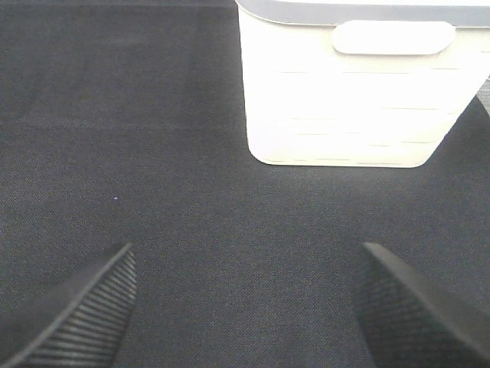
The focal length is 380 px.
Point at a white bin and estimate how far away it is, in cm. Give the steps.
Location: (345, 107)
Endpoints: (243, 83), (482, 83)
Apparent span = 482 - 243 = 239 px
Actual span ~ 21.0 cm
Depth = focal length * actual span / apparent span = 380 * 21.0 / 239 = 33.4 cm
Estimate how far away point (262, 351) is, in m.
0.33
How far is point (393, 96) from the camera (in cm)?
35.1
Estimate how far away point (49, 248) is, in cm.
38.6
